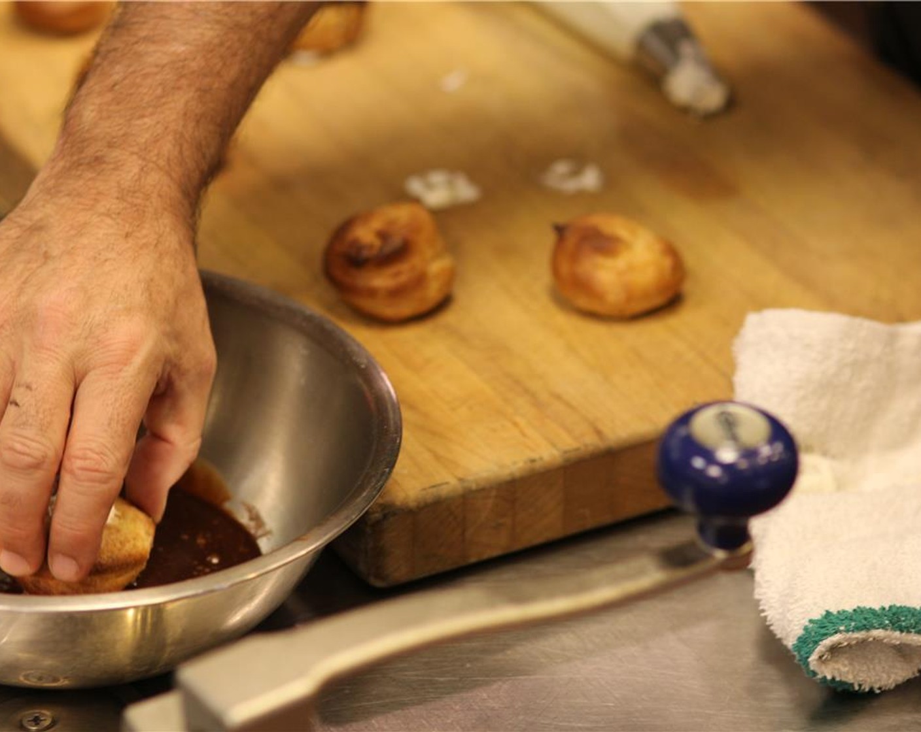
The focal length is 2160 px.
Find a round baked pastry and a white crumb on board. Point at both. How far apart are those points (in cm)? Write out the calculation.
Round baked pastry: pixel (110, 559), depth ≈ 71.3 cm
White crumb on board: pixel (441, 189), depth ≈ 98.7 cm
Gap across the image ≈ 18.0 cm
Depth gap = 98.7 − 71.3 = 27.4 cm
Total distance = √(gap across the image² + depth gap²) = √(18.0² + 27.4²) = 32.8 cm
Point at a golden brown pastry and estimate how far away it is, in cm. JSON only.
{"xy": [614, 266], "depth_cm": 89.2}
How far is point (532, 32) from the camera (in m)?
1.137
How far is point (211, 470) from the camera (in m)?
0.820
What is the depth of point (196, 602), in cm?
66.7
